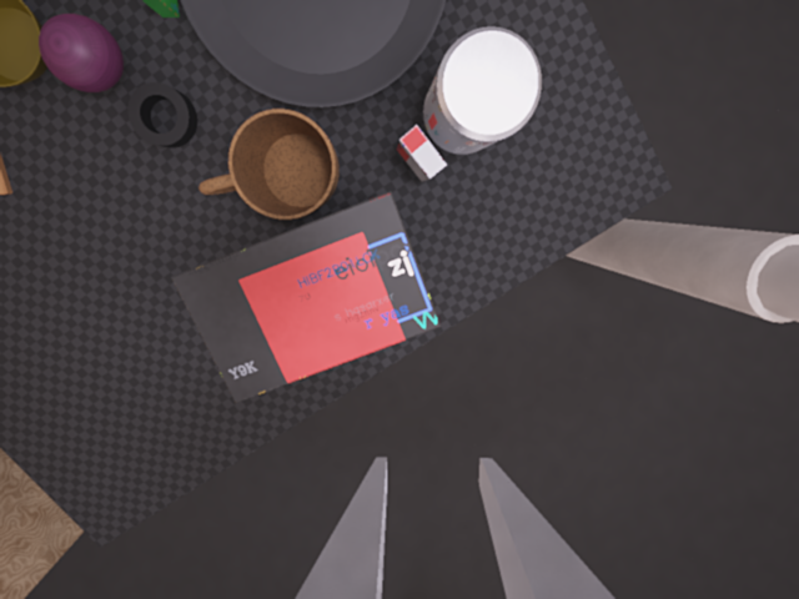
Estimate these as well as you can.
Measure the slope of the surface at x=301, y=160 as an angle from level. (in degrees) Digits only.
0
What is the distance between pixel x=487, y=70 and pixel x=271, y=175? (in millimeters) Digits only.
215
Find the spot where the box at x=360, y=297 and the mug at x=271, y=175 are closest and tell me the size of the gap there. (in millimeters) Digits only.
7
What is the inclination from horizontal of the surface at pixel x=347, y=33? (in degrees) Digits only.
0
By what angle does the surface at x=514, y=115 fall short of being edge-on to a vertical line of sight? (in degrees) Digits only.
89
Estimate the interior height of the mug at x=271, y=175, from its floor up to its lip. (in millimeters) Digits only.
73
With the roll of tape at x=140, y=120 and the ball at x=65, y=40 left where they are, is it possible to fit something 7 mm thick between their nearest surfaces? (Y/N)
Y
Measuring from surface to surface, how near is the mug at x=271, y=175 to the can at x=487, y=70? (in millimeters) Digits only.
84
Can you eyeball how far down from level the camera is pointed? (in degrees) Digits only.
77
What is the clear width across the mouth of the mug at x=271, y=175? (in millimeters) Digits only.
77
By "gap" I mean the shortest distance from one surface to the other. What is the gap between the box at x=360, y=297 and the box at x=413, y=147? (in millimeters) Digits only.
34
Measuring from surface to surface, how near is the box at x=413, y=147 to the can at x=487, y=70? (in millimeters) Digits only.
14
